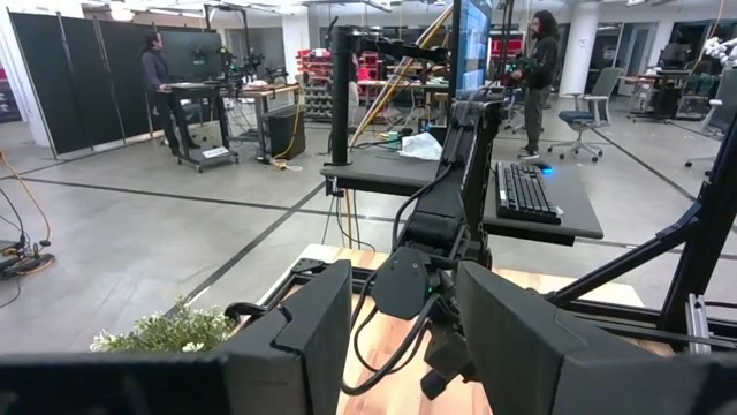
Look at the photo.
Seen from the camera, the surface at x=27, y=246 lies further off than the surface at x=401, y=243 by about 2.18 m.
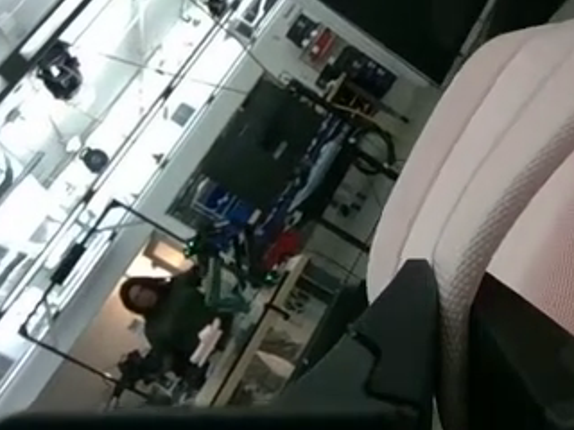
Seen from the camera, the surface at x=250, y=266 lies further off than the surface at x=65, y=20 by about 0.63 m.
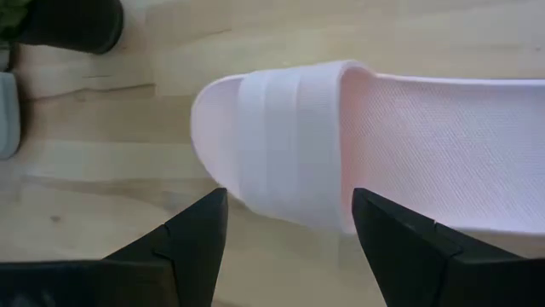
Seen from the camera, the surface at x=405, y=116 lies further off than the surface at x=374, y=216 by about 0.09 m.
